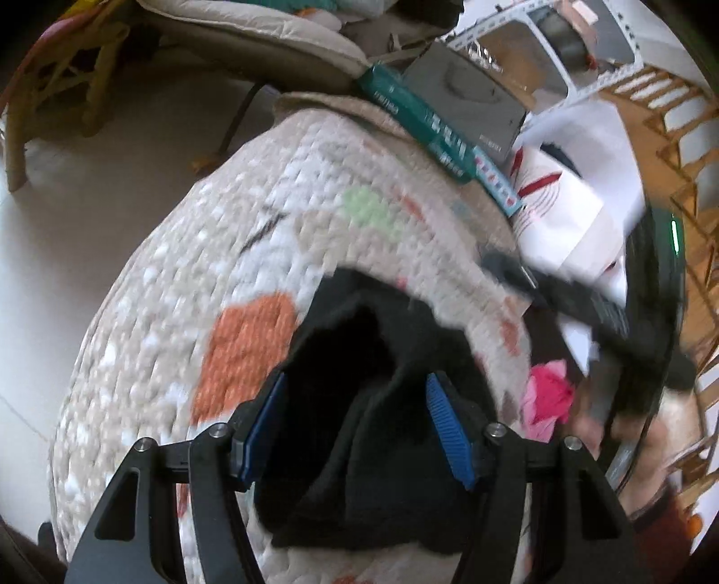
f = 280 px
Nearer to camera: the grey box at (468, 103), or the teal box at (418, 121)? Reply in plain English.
That's the teal box.
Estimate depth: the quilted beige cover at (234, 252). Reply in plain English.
17.8 centimetres from the camera.
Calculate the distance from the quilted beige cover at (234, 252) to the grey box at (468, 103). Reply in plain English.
Around 75.1 centimetres.
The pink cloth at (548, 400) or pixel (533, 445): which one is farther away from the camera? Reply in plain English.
The pink cloth at (548, 400), by depth.
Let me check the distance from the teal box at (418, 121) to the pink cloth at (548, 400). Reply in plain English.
Just about 61.4 centimetres.
